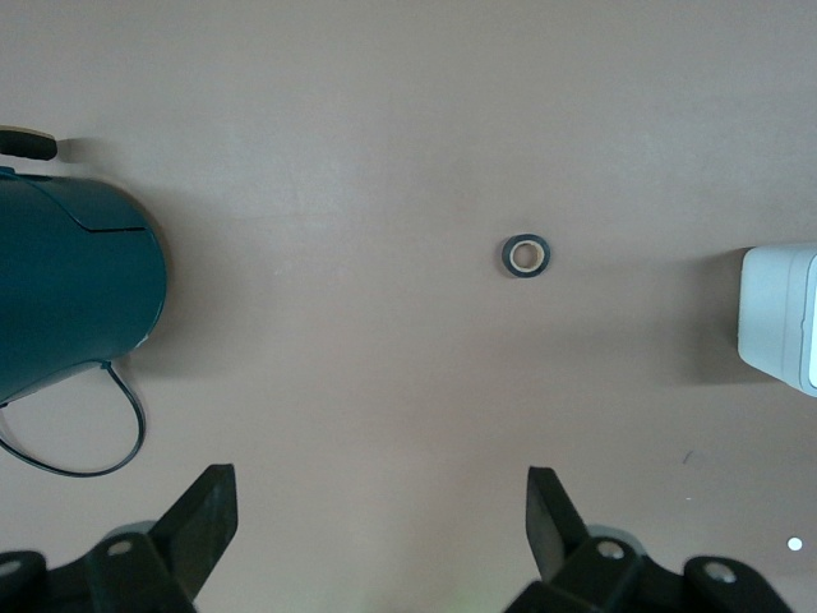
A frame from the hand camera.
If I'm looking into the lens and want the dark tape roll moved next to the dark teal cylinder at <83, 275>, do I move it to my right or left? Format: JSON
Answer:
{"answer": "right"}
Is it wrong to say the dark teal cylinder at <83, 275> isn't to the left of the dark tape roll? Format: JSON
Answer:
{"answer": "yes"}
